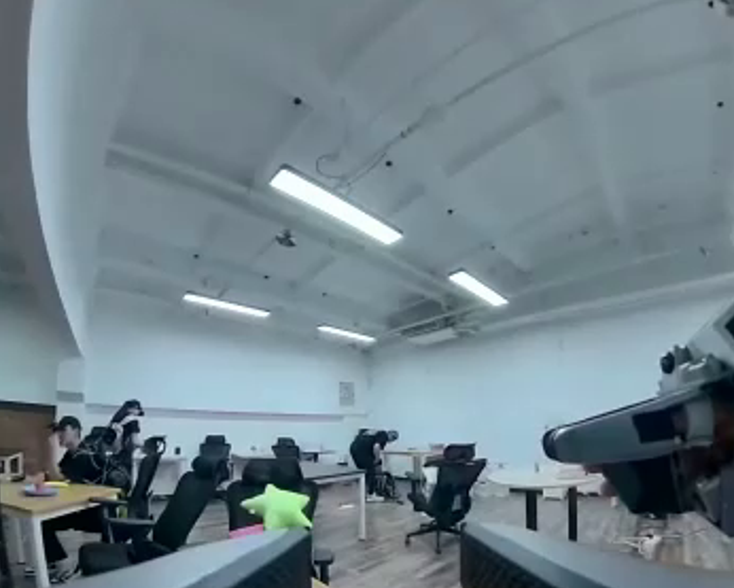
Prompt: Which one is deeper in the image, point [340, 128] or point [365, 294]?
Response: Point [365, 294].

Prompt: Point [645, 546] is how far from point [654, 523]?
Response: Approx. 0.87 metres.

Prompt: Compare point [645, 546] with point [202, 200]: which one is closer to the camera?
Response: Point [645, 546].

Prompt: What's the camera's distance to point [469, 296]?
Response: Approx. 5.48 metres.

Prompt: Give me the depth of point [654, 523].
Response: Approx. 2.05 metres.

